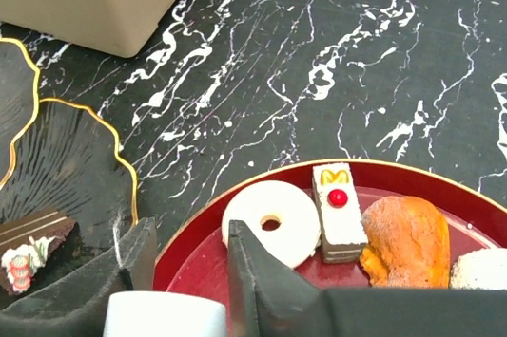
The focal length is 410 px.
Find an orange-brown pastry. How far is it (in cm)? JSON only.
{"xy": [402, 241], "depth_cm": 27.7}
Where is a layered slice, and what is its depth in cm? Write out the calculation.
Location: (338, 212)
Edges: (332, 164), (347, 261)
Span in the image = sqrt((347 - 332)**2 + (261 - 164)**2) = 98 px
Real span ~ 6.9 cm
Distance = focal length * real span / span in the image = 410 * 6.9 / 98 = 28.9 cm
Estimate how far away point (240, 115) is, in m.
0.383
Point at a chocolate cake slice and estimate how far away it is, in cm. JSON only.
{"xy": [23, 243], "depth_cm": 30.5}
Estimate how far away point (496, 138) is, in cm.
33.4
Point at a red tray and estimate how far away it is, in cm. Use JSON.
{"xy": [389, 177], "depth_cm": 30.7}
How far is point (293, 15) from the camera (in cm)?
44.0
